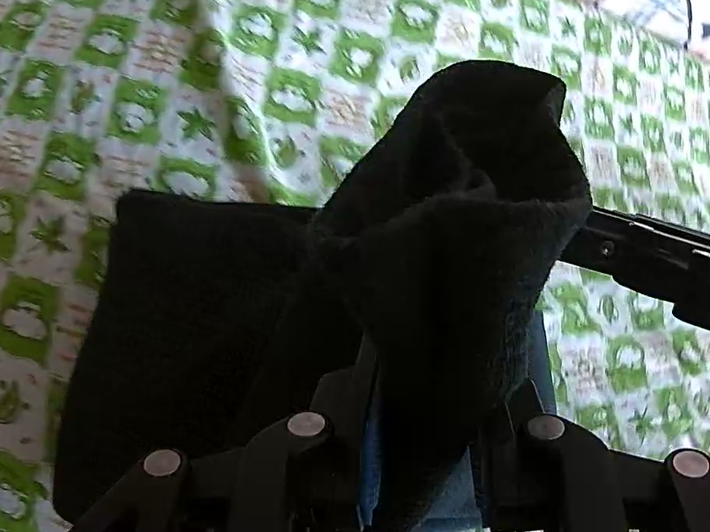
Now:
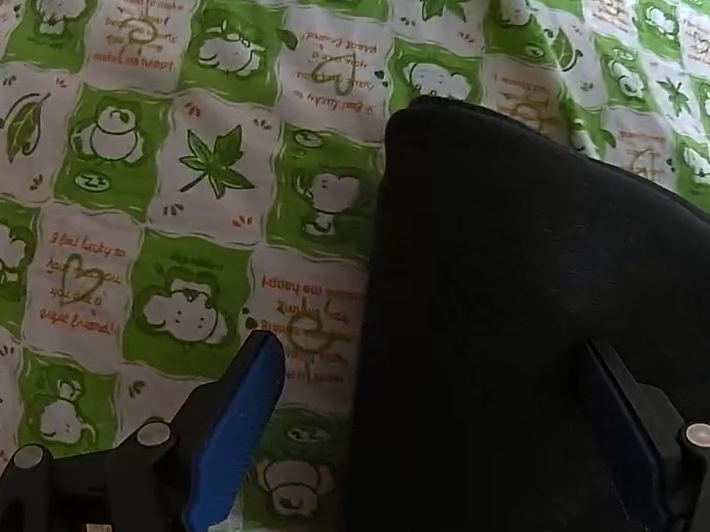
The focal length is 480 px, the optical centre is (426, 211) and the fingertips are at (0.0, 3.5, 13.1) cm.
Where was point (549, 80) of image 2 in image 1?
[259, 176]
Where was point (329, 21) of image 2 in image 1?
[121, 147]
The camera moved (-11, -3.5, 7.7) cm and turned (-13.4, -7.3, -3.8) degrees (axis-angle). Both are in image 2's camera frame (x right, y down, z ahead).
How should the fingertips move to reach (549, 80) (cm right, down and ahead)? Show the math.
Match in image 1: (259, 176)
Lens distortion: small
Without the rotation = (259, 176) rotated by (13.4, 7.3, 3.8) degrees = (325, 53)
Parallax in x = 325 - 549 = -224 px
Pixels from centre = 325 - 426 = -101 px
Depth = (focal length × move right - pixels from centre × move ahead) / parallax = (480 × (-11) - (-101) × 7.7) / (-224) = (-5280 - (-777.7)) / (-224) = -4502.3 / (-224) = 20.1 cm
Right of the camera ≈ 5.5 cm
Down from the camera ≈ -5.8 cm
From the fingertips = (right, down, depth) - fingertips = (5.5, -5.8, 20.1) - (0.0, 3.5, 13.1) = (5.5, -9.3, 7.0) cm
Is that point where the fingertips would close? no
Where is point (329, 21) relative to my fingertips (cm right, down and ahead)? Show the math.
Match in image 1: (121, 147)
Lens distortion: too large to triangulate
Estimated depth ≈ 17.5 cm
Right of the camera ≈ -3.8 cm
Down from the camera ≈ -7.5 cm
From the fingertips = (right, down, depth) - fingertips = (-3.8, -7.5, 17.5) - (0.0, 3.5, 13.1) = (-3.8, -11.0, 4.4) cm
Is that point where the fingertips would close? no
